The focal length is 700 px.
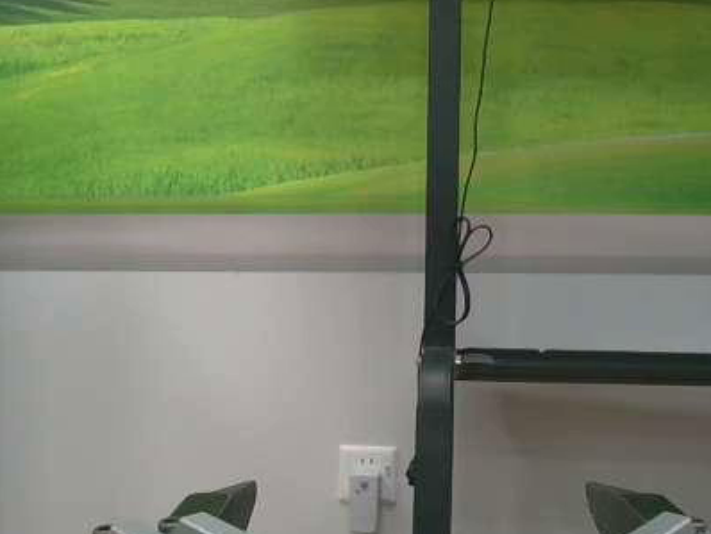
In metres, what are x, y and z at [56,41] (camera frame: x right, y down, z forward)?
(-0.444, -0.332, 1.093)

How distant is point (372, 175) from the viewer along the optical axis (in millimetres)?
1033

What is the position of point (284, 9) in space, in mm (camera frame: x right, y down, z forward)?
(-101, -370, 1057)

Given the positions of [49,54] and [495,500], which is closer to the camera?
[495,500]

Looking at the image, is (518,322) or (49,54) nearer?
(518,322)

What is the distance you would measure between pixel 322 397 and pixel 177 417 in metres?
0.22

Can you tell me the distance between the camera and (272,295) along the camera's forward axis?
1.04m

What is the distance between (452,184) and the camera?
893 millimetres

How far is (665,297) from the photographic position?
0.98 m

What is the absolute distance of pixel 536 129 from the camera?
3.314ft

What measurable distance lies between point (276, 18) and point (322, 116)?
15.8cm

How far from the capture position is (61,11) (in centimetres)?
109.4

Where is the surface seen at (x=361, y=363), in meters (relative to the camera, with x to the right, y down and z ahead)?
(0.009, 0.143, 1.025)

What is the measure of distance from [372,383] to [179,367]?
0.958 feet

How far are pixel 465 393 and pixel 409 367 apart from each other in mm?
89

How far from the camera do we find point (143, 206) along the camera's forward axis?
1070 millimetres

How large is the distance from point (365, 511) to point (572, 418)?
0.33 m

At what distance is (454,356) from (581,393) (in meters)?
0.28

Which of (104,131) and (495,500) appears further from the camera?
(104,131)

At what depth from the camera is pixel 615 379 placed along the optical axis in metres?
0.71

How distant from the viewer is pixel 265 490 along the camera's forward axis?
3.381 feet
